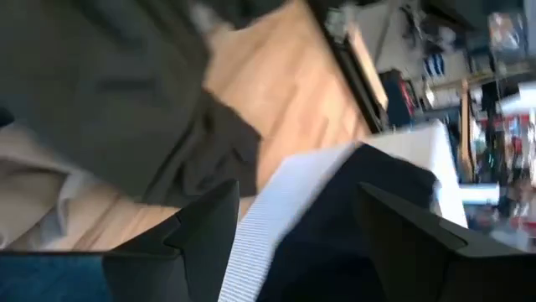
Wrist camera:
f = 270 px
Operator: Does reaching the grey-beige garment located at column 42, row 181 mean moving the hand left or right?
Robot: Left, that's it.
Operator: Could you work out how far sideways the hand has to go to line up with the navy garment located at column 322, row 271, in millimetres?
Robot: Something like 34 millimetres right.
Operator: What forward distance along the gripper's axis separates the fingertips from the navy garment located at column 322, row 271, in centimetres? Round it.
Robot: Something like 7 centimetres.
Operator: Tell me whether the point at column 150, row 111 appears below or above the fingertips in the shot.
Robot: In the shot, the point at column 150, row 111 is above the fingertips.
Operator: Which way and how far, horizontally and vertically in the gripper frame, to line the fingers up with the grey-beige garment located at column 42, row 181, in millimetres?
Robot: Shift 178 millimetres left and 35 millimetres down.
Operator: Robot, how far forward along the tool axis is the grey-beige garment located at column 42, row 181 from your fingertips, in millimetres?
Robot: 83 millimetres in the pointing direction.
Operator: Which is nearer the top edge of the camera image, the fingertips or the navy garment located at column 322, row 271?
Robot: The fingertips are closer to the top edge than the navy garment located at column 322, row 271.
